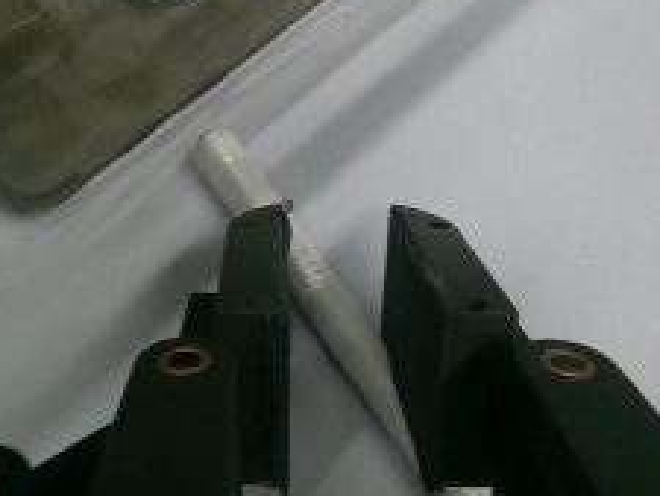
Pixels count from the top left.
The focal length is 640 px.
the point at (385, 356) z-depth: 0.10 m
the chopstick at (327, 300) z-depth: 0.10 m
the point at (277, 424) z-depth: 0.07 m
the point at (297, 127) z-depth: 0.13 m
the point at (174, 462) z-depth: 0.05 m
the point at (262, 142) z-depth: 0.12 m
